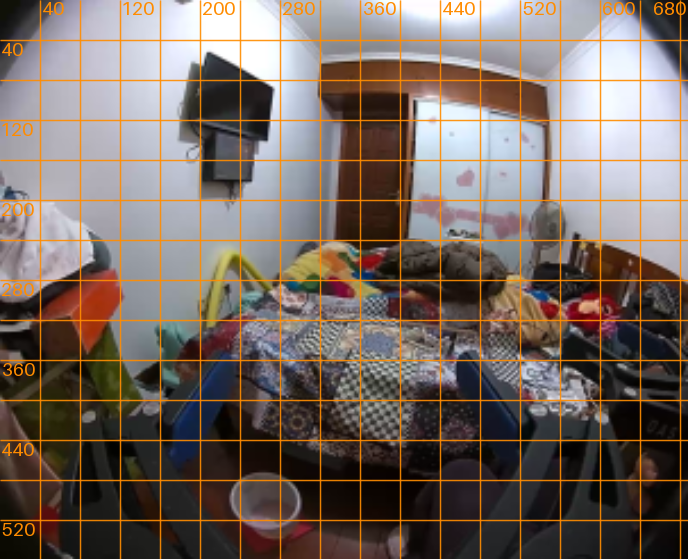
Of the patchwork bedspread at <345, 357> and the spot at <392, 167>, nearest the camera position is the patchwork bedspread at <345, 357>.
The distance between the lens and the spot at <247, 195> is 1.69 metres.
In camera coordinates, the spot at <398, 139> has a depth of 2.90 metres.
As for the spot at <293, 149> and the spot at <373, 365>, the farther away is the spot at <293, 149>.
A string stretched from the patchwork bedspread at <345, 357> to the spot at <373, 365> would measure 0.08 metres.
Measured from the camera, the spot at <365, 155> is 3.09 metres away.
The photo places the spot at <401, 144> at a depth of 2.91 metres.
